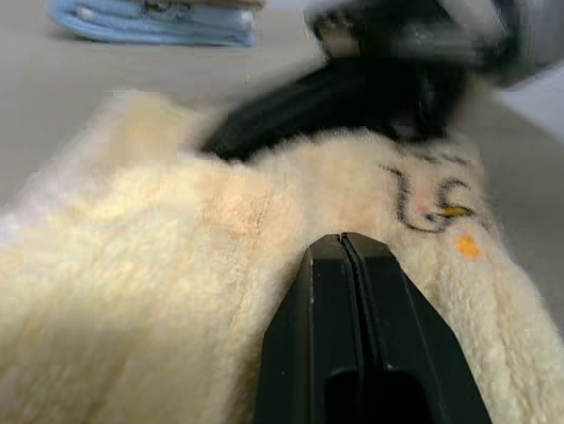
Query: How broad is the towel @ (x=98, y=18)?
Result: 3.0 cm
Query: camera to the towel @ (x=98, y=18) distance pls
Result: 32.4 cm
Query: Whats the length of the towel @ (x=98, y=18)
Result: 15.8 cm
